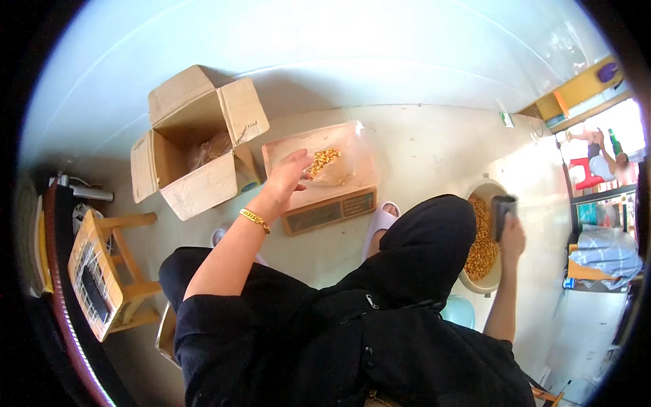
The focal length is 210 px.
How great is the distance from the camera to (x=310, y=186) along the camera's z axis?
63.1cm

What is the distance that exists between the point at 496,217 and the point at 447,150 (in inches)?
20.81

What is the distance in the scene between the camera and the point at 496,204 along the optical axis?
0.415 m

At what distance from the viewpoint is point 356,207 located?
71.3cm

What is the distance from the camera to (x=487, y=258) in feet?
1.852

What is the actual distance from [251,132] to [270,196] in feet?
0.682

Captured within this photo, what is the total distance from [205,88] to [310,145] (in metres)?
0.369

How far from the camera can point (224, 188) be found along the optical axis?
0.417 m

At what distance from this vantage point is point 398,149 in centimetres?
81.2

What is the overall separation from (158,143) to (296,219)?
1.680 ft

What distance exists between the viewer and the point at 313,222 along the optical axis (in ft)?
2.305

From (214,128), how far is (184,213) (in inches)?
10.21

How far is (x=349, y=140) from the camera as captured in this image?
0.640 metres

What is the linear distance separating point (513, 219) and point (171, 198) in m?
0.786

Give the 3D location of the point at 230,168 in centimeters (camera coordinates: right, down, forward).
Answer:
(-22.0, -8.7, 41.0)

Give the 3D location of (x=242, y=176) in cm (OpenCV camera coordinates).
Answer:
(-25.8, -9.3, 56.3)

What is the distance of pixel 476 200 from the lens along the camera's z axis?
1.972 feet

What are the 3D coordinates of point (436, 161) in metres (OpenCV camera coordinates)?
(0.460, -0.207, 0.823)
